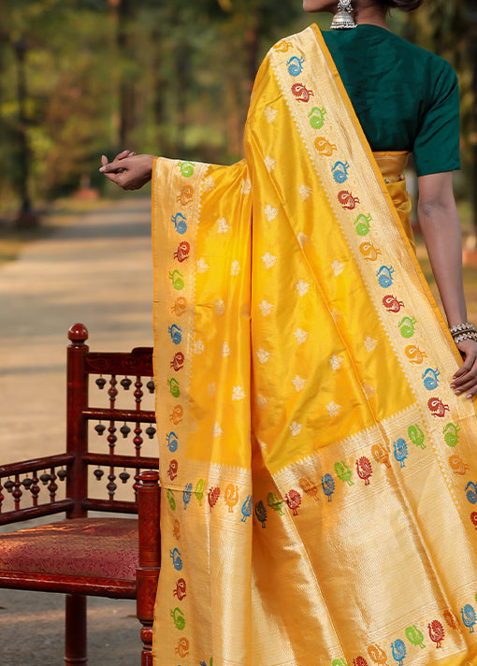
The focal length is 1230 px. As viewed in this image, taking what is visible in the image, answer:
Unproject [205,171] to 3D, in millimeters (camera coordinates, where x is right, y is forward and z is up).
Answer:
(-84, 3107, 408)

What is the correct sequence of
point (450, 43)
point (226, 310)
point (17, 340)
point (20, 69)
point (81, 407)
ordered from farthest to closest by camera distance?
point (20, 69) > point (450, 43) > point (17, 340) > point (81, 407) > point (226, 310)

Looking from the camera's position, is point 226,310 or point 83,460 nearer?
point 226,310

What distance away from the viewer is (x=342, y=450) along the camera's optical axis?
303cm

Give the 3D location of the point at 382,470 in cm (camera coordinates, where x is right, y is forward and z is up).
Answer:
(35, 302, -34)

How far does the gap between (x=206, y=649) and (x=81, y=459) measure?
975mm

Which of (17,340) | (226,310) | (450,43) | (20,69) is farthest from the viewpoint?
(20,69)

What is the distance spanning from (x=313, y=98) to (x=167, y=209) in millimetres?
461

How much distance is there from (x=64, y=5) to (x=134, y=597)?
3144 cm

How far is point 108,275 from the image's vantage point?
17053mm

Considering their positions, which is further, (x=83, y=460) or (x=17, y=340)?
(x=17, y=340)

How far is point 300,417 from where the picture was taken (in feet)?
9.93

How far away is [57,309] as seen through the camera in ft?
44.1

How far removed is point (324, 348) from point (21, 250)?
62.2 ft

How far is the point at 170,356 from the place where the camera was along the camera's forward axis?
124 inches

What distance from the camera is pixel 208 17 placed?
3555 centimetres

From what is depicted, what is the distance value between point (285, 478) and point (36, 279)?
45.6ft

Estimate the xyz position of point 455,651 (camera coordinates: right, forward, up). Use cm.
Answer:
(52, 296, -77)

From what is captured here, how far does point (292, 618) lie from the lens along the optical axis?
9.91 feet

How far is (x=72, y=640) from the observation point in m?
3.78

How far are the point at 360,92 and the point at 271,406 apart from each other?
32.6 inches

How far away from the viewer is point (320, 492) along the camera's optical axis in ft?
9.92
